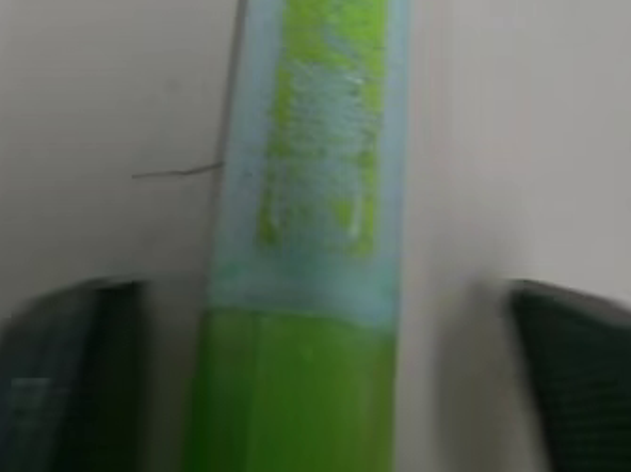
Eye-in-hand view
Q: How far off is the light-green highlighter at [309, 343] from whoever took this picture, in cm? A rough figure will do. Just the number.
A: 8
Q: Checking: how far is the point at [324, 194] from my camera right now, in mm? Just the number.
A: 91
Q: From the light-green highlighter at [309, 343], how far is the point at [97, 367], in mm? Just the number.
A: 26
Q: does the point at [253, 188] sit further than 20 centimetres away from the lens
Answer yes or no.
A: No.
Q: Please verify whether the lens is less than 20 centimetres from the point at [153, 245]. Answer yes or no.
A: Yes.
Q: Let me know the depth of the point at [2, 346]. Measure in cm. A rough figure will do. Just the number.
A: 7
